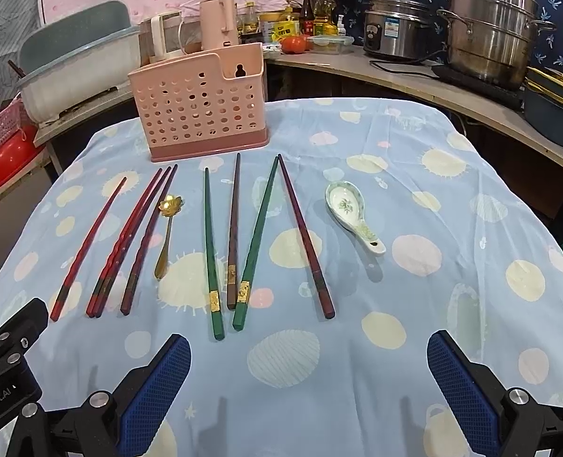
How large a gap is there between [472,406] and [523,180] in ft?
2.476

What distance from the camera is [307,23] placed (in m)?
1.097

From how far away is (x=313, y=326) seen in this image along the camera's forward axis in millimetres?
196

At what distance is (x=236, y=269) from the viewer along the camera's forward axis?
0.238 metres

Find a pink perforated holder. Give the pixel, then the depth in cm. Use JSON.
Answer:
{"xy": [203, 109], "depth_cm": 36.6}

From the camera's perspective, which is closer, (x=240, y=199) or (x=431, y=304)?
(x=431, y=304)

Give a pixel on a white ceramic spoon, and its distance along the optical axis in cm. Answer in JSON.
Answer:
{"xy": [354, 215], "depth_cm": 27.7}

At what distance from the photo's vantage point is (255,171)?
0.355m

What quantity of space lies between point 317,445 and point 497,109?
0.778m

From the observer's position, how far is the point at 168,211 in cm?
30.7

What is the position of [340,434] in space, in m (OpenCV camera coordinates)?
(0.031, 0.118, 0.135)

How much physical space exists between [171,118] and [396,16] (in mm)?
873

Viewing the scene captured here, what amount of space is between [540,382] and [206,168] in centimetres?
41.5

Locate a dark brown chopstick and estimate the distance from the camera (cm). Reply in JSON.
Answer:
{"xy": [233, 231], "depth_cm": 27.2}

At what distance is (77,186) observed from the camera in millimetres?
396

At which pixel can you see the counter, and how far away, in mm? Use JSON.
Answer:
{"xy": [394, 80], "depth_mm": 648}

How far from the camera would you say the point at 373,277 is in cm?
22.1

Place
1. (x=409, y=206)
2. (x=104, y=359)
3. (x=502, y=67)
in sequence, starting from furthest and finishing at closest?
(x=502, y=67), (x=409, y=206), (x=104, y=359)

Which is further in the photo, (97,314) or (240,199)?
(240,199)

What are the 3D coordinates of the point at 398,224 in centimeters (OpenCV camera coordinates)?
(11.1, -0.5, 26.4)

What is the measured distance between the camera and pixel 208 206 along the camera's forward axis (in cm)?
30.6
